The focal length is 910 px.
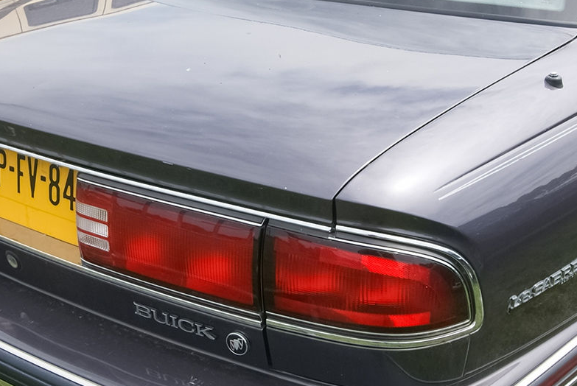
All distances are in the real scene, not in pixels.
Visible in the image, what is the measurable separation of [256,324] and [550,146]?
2.02 feet

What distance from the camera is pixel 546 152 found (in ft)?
5.34

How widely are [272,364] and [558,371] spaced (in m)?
0.54

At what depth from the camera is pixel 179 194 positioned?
155 centimetres

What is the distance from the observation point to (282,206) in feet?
4.76

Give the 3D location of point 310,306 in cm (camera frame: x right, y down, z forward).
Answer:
(4, 18, 148)

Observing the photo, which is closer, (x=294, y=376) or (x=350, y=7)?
(x=294, y=376)

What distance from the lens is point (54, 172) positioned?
5.66ft

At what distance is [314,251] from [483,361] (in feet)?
1.18

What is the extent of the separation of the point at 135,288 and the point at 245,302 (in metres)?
0.24

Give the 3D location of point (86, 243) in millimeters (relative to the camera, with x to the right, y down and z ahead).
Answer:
(-379, 95, 1694)

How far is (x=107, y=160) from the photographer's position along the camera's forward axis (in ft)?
5.29

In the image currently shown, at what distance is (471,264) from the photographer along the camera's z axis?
1.46m

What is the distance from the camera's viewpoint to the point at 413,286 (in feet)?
4.72

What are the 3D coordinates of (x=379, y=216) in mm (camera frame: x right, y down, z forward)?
(141, 35, 1406)

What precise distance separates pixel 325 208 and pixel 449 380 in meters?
0.37

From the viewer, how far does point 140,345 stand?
5.47 ft

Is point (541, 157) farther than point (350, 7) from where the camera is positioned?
No

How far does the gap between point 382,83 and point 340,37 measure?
1.03 feet

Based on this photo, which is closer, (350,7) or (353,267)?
(353,267)

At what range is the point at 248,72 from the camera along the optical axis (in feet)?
5.80
